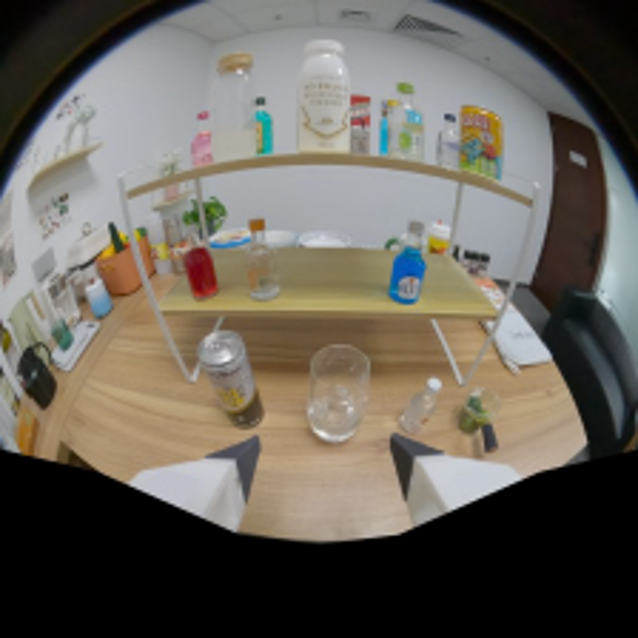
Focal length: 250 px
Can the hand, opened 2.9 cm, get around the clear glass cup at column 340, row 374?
No.
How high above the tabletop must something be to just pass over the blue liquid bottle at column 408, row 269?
It reaches 24.7 cm.
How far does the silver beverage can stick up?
I'd say 14.6 cm.
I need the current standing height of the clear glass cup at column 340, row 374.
I'd say 13.4 cm.
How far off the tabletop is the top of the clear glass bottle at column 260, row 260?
Its top is 24.9 cm up.
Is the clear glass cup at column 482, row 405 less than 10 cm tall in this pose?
Yes.
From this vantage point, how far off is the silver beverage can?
Roughly 24.4 cm from the viewpoint.
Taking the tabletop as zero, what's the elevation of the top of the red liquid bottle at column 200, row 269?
Its top is 22.5 cm up.
